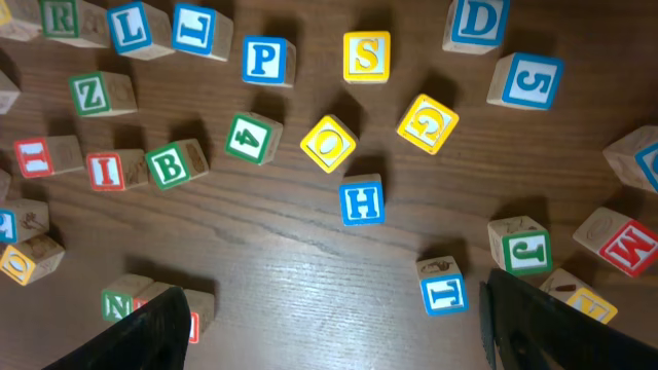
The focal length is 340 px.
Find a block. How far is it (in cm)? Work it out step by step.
Position in the image: (528, 73)
Edges: (521, 108), (529, 55)
Size in pixels = sqrt((529 - 521)^2 + (108 - 55)^2) = 54 px
Real size: about 3.2 cm
Depth = focal length * real size / size in pixels = 340 * 3.2 / 54 = 20.1 cm
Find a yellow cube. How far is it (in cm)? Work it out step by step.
Position in the image: (327, 144)
Edges: (312, 159), (345, 126)
Size in pixels = sqrt((345 - 312)^2 + (159 - 126)^2) = 47 px
Real size: about 3.2 cm
Depth = focal length * real size / size in pixels = 340 * 3.2 / 47 = 23.1 cm
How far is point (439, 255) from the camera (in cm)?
26.6
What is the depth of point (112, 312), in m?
0.29
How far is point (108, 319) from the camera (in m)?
0.29
